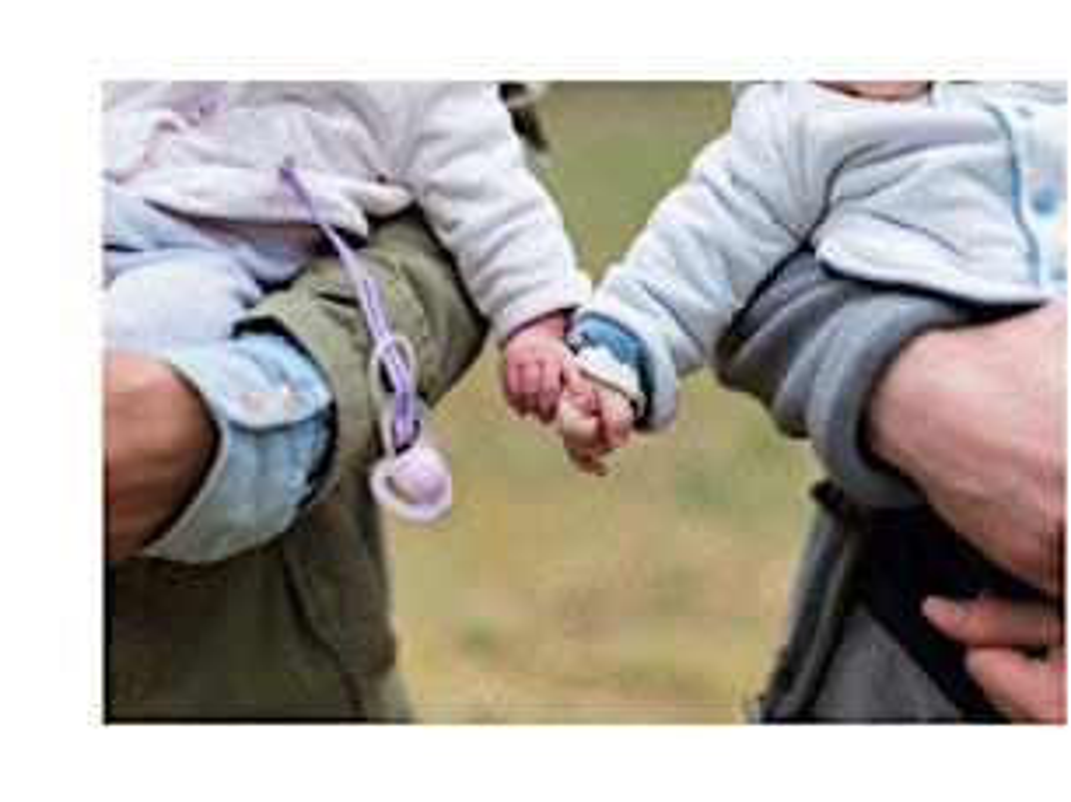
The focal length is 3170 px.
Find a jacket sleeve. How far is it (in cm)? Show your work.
Location: (712, 243)
Endpoints: (645, 429), (796, 110)
Apparent size = sqrt((796 - 645)^2 + (429 - 110)^2) = 353 px
Real size ≈ 18.4 cm
Depth = focal length * real size / apparent size = 3170 * 18.4 / 353 = 165.2 cm
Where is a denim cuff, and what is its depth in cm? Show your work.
Location: (250, 446)
Endpoints: (218, 558), (278, 337)
Apparent size = sqrt((278 - 218)^2 + (558 - 337)^2) = 229 px
Real size ≈ 11.2 cm
Depth = focal length * real size / apparent size = 3170 * 11.2 / 229 = 155.0 cm
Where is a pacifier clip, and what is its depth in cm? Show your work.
Location: (397, 404)
Endpoints: (292, 159), (432, 516)
Apparent size = sqrt((432 - 292)^2 + (516 - 159)^2) = 383 px
Real size ≈ 20.0 cm
Depth = focal length * real size / apparent size = 3170 * 20.0 / 383 = 165.5 cm
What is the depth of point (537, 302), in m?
1.68
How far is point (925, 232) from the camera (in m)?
1.61
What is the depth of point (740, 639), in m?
2.45
